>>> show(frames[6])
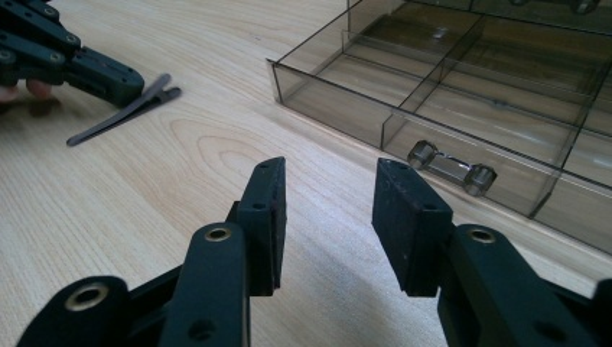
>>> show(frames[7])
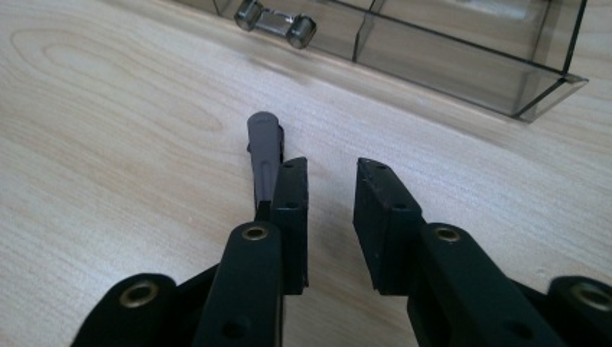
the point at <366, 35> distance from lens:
12.5 cm
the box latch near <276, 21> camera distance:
13.2 cm
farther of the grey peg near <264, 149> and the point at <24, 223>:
the point at <24, 223>
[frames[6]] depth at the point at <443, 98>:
18.6 cm
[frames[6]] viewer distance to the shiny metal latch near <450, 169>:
13.3 cm
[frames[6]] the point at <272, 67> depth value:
18.0 cm
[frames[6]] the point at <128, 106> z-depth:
21.0 cm
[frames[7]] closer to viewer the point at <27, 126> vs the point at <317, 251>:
the point at <317, 251>
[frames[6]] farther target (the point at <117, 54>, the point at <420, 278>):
the point at <117, 54>
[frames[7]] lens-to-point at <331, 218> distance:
12.1 cm
